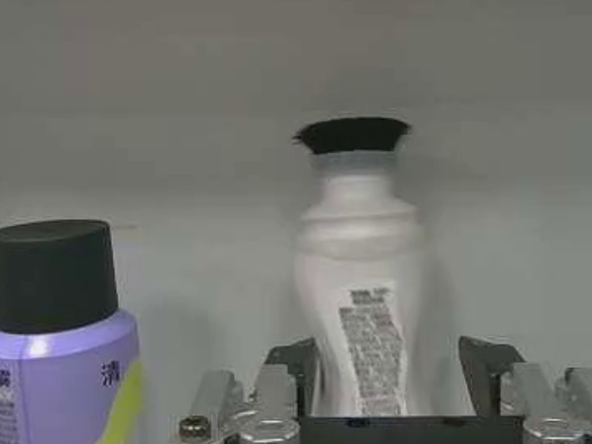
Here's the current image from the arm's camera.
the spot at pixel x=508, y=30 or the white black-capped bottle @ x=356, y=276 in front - The white black-capped bottle @ x=356, y=276.
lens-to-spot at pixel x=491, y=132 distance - 0.222 m.
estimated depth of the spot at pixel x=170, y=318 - 0.258 m.
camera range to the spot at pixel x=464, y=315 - 0.236 m.
